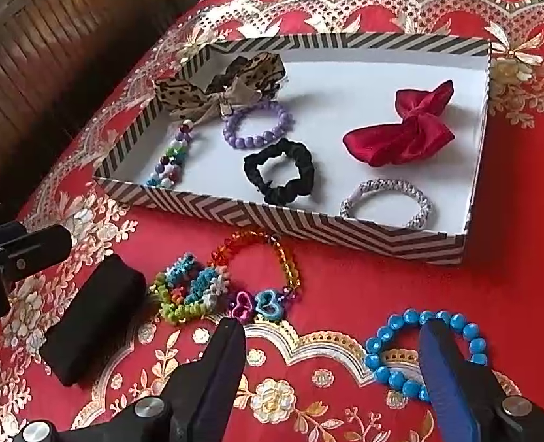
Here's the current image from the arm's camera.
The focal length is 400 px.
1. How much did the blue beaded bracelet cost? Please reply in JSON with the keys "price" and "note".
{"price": null, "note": "The photo doesn't show what the bracelet cost, so I can't tell."}
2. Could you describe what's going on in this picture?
A shallow box with a striped border sits on a red cloth decorated with pale floral patterns, holding hair accessories and beaded bands. More colourful beaded pieces and a black item lie on the cloth in front of it. Dark gripper fingers reach in from the bottom edge.
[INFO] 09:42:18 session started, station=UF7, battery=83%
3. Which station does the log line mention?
The log line gives the station as UF7.
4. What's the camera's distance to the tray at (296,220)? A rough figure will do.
26cm or so.
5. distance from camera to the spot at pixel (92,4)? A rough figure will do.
61cm, roughly.
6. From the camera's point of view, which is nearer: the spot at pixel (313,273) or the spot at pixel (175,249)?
The spot at pixel (313,273), it seems.
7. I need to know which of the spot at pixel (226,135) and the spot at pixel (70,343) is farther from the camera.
That would be the spot at pixel (226,135).
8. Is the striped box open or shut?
Open, with no lid on
